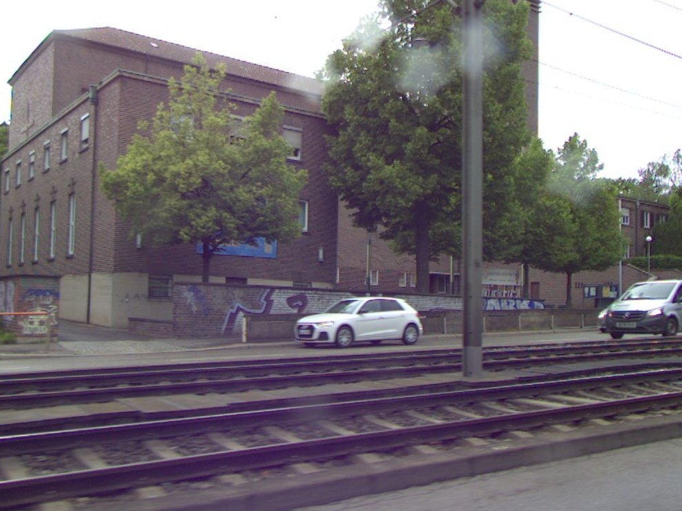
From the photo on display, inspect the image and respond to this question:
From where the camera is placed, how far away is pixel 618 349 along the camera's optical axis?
586 inches

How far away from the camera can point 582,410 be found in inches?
314

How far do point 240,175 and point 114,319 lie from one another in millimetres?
7303

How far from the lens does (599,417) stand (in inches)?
308

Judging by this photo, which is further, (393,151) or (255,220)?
(393,151)

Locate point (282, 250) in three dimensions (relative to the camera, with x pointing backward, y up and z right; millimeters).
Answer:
(-30646, 213, -2704)

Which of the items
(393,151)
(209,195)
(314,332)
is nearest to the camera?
(314,332)

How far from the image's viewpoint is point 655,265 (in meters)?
60.8

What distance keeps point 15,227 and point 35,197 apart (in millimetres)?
4362

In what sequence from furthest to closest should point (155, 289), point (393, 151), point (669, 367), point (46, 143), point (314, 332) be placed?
point (46, 143)
point (393, 151)
point (155, 289)
point (314, 332)
point (669, 367)

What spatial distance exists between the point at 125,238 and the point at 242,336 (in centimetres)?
830

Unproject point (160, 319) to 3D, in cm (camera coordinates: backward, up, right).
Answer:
(-2166, -199, -588)

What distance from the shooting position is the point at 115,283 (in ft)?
83.7

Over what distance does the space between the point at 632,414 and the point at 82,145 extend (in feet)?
85.6

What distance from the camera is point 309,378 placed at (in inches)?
390

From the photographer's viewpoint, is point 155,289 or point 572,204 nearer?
point 155,289

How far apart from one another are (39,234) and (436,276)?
4181 centimetres

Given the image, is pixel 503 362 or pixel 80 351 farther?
pixel 80 351

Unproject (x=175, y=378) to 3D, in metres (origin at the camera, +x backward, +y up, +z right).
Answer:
(-8.70, -1.55, -2.16)

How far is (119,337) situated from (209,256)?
9.47 meters

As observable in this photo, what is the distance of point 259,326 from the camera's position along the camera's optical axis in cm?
2050

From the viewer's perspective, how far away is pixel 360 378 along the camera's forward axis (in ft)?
33.4

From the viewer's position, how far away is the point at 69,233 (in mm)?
29920
